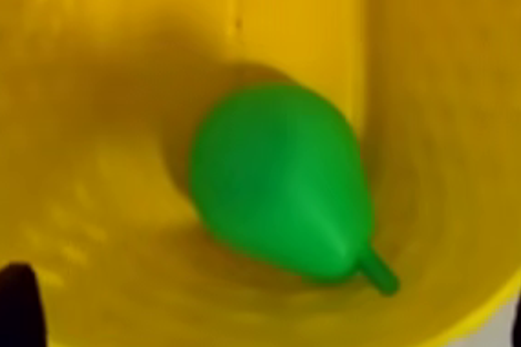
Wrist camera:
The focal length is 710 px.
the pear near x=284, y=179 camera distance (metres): 0.247
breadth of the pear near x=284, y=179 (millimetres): 63
